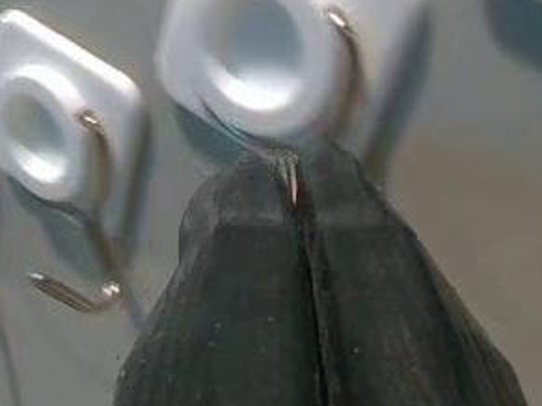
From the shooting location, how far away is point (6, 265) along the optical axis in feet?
0.656

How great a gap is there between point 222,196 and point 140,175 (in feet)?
0.229

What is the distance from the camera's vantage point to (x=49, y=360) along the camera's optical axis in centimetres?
20.6

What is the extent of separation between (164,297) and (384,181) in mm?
56

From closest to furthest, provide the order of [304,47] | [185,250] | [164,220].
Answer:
[185,250], [304,47], [164,220]

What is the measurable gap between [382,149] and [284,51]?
0.88 inches

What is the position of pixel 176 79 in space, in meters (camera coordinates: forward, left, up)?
(0.136, 0.017, 0.023)

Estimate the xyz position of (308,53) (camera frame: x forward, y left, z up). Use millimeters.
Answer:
(114, -6, 23)

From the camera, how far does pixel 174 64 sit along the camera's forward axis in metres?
0.134

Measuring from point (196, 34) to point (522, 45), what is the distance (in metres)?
0.053

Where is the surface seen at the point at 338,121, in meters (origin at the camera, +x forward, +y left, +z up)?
(0.120, -0.011, 0.013)

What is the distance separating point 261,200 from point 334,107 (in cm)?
3.7

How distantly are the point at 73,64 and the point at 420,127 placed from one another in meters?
0.073

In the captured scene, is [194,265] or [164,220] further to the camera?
[164,220]

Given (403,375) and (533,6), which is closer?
(403,375)

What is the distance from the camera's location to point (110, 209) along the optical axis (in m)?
0.164

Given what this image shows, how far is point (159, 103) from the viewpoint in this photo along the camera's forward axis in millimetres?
143

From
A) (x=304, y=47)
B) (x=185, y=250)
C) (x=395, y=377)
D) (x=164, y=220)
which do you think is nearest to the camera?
(x=395, y=377)

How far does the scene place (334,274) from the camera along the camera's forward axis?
0.233ft

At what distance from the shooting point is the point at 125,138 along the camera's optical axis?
0.489 ft

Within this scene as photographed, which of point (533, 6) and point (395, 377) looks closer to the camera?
point (395, 377)

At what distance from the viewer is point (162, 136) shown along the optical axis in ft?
0.480

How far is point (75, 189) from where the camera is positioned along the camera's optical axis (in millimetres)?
161
